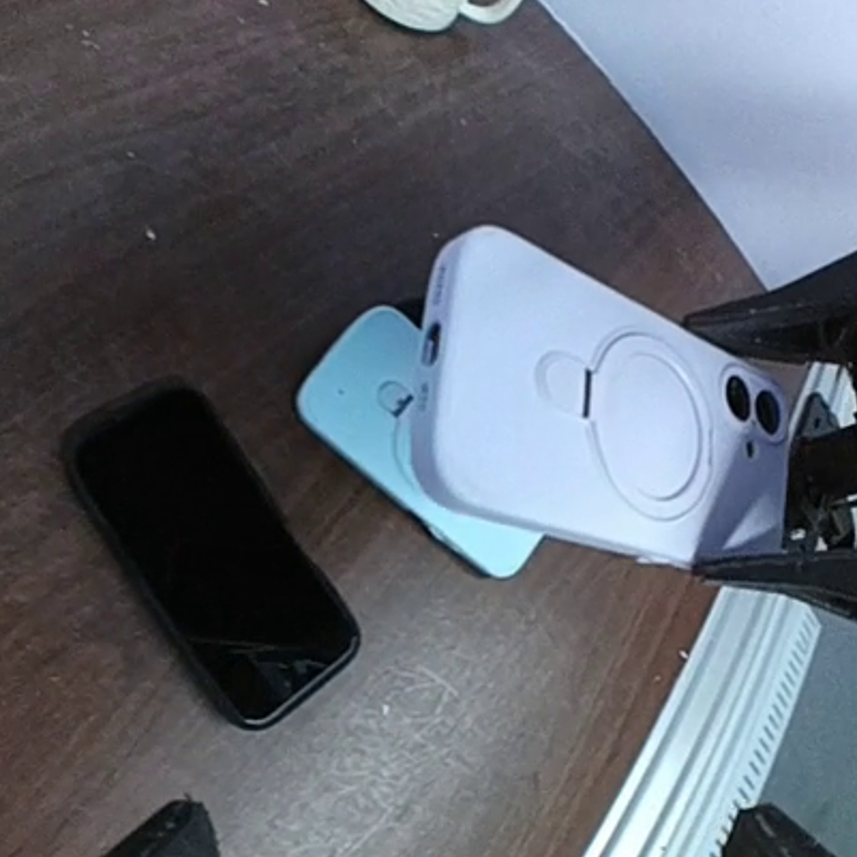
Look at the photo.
Query: Would a rightward sideways sweep of the gripper, in the camera's view, be the direction that could clip the black phone?
Result: no
Query: Moving the black phone away from the photo's centre by pushing: which side is the pusher on, right or left?
Result: right
